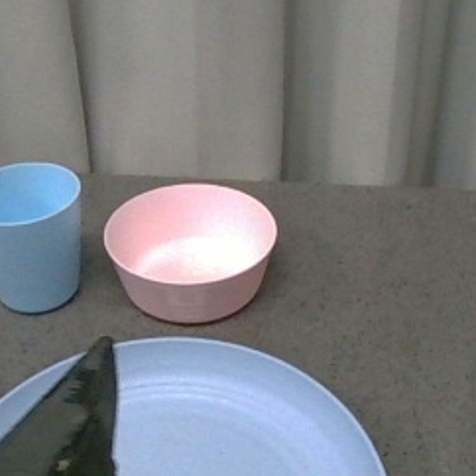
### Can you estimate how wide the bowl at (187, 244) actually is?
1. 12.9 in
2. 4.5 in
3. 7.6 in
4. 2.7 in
2.

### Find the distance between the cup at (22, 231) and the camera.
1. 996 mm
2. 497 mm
2.

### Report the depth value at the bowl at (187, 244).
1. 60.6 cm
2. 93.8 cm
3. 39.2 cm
1.

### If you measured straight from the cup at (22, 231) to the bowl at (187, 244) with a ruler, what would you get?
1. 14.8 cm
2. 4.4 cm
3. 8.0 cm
1.

